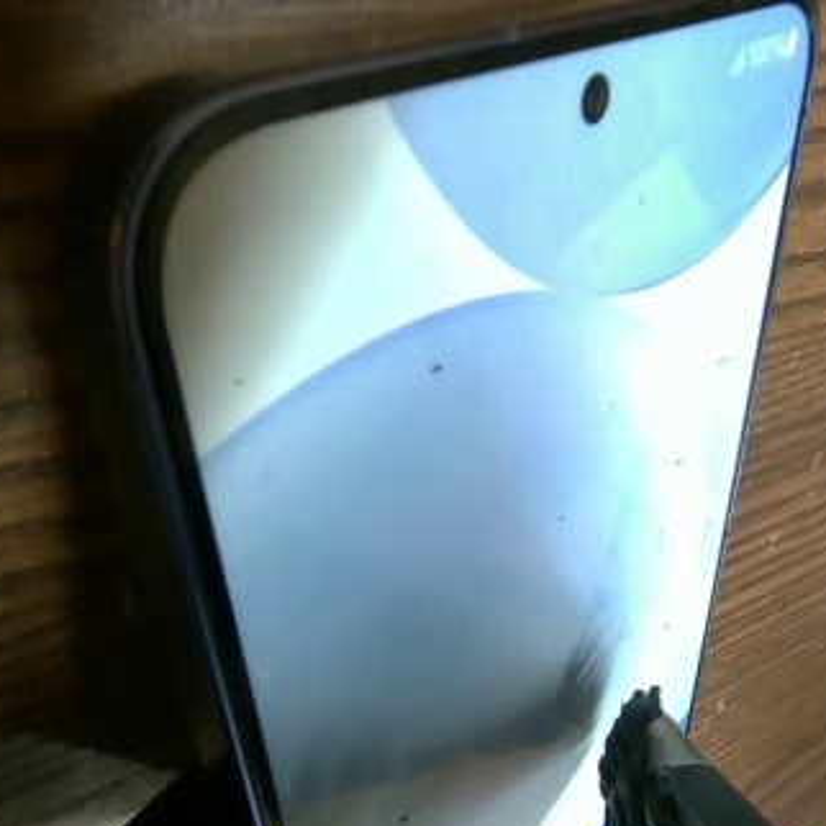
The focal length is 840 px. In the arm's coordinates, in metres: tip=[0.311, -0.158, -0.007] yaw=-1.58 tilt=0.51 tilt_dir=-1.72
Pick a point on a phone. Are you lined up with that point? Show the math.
Phone: at (445, 239)
Spot straight below the gripper: (407, 758)
Offset right in the image ≈ 0.003 m
Offset up in the image ≈ 0.058 m
Image right, in the arm's axes = (cos(yaw), sin(yaw)) = (cos(-1.58), sin(-1.58)) = (-0.009, -1.000)
Image up, in the arm's axes = (-sin(yaw), cos(yaw)) = (1.000, -0.009)
Move = offset right * image right + offset up * image up = 0.003 * (-0.009, -1.000) + 0.058 * (1.000, -0.009) = (0.058, -0.004) m
Target = tip + move = (0.311, -0.158) + (0.058, -0.004) = (0.369, -0.162) m
Distance to move = sqrt(0.058^2 + (-0.004)^2) = 0.058 m
Lined up (within 0.02 m)? 0.058 >= 0.02, so no
